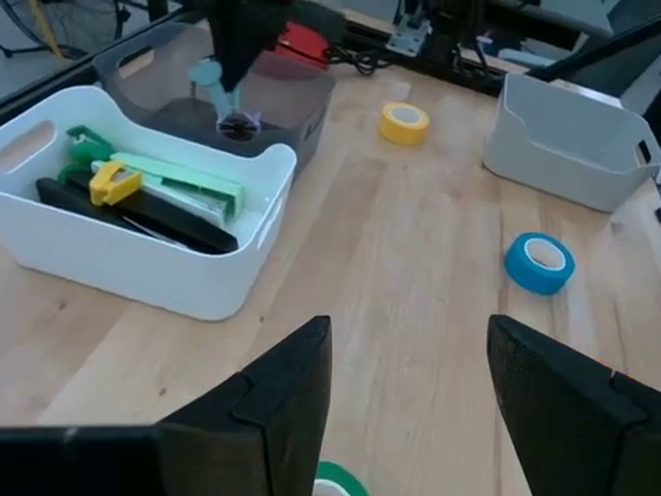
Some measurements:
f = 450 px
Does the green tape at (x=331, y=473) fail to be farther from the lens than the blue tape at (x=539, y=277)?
yes
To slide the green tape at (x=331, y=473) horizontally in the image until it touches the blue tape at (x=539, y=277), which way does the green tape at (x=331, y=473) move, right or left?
right
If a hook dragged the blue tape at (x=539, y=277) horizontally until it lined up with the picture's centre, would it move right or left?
left
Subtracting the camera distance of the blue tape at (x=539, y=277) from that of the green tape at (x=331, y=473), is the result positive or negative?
negative
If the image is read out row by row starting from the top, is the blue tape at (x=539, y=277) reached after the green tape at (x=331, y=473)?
no
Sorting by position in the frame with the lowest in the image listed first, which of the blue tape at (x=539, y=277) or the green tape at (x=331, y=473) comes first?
the green tape
